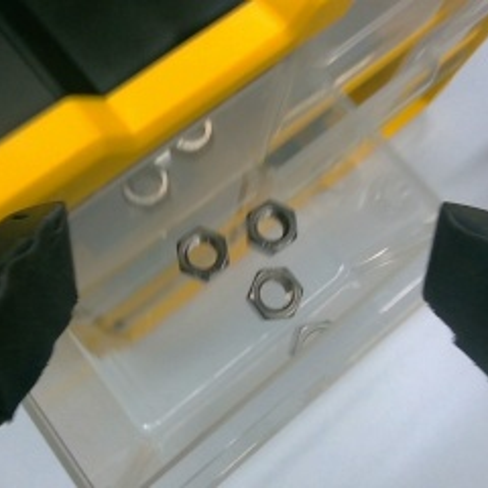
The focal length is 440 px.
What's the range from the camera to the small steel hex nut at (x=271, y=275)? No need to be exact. Depth: 42 centimetres.
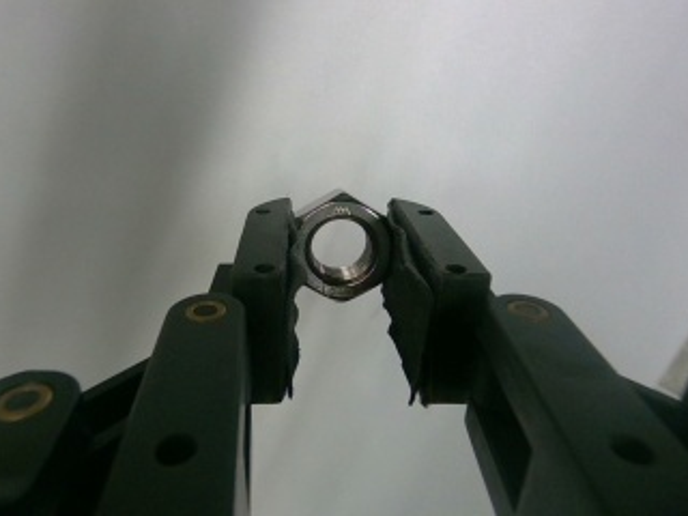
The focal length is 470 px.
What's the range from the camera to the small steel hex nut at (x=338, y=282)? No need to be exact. Depth: 10 centimetres.
